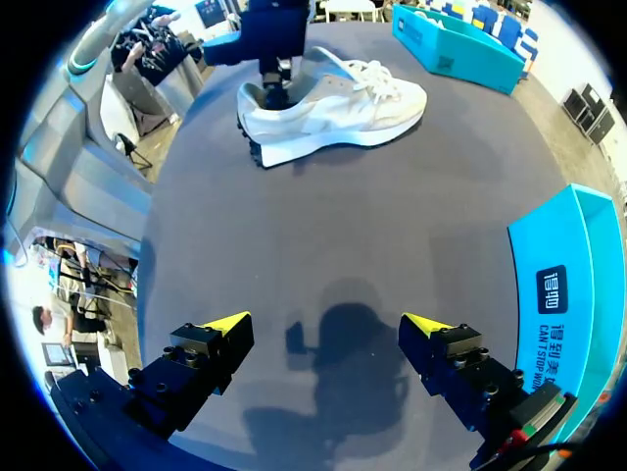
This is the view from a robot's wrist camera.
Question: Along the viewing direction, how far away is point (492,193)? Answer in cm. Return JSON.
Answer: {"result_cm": 23.7}

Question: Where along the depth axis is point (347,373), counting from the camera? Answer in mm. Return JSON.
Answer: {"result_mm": 202}

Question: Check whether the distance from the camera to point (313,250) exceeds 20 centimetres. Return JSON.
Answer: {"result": true}

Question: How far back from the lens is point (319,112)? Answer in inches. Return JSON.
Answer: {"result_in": 8.3}

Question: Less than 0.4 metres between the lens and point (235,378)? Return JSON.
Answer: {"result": true}

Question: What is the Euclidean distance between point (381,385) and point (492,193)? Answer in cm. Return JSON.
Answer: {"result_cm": 31.2}

